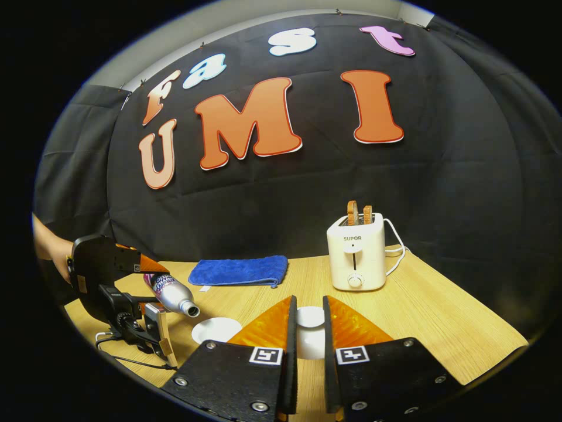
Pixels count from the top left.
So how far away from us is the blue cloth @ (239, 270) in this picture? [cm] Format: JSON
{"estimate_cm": 57.1}
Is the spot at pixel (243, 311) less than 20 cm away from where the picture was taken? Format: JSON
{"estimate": false}
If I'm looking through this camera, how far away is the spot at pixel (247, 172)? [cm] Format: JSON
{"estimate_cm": 58.7}
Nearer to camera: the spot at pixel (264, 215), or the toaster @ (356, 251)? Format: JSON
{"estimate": "toaster @ (356, 251)"}
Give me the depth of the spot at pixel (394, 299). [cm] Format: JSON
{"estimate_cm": 27.6}
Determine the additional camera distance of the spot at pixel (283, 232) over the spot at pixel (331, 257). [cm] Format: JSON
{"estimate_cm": 23.4}
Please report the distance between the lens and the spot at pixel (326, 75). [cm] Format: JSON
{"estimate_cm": 43.4}
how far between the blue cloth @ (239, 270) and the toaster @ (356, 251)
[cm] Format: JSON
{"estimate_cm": 39.9}
